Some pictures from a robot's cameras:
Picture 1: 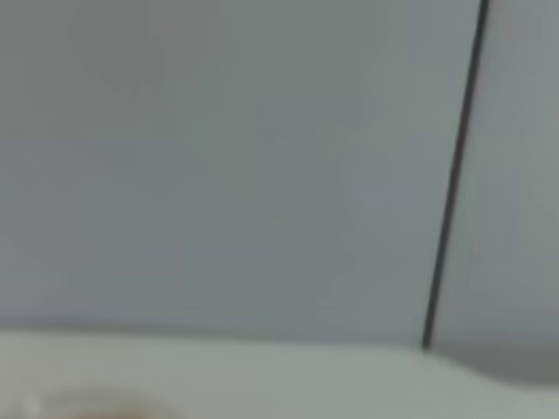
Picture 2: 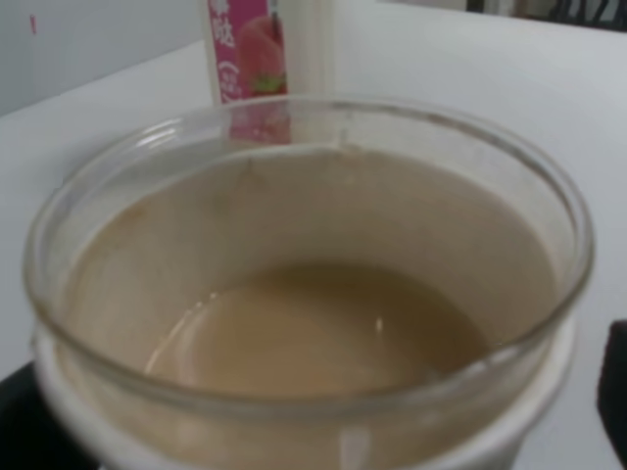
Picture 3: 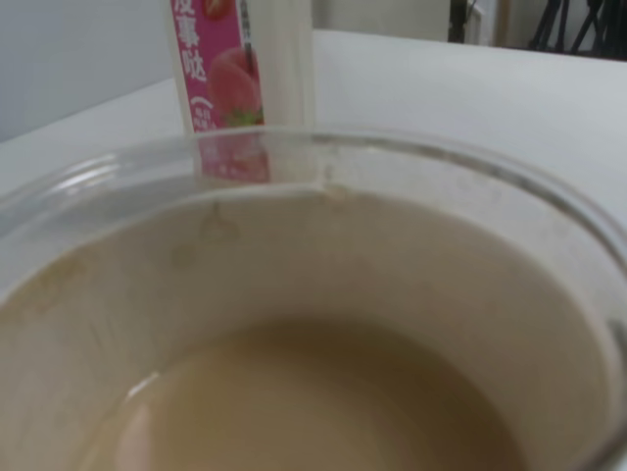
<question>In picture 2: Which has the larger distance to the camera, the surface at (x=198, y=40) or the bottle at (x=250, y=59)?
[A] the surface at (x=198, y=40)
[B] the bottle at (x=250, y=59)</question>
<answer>A</answer>
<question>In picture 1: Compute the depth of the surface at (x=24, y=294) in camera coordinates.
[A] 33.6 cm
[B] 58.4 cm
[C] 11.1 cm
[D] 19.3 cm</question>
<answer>B</answer>
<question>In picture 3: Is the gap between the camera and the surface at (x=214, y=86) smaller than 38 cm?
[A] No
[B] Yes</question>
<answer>B</answer>
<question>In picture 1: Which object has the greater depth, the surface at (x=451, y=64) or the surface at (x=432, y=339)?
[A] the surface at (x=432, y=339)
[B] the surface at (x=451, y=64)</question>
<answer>A</answer>
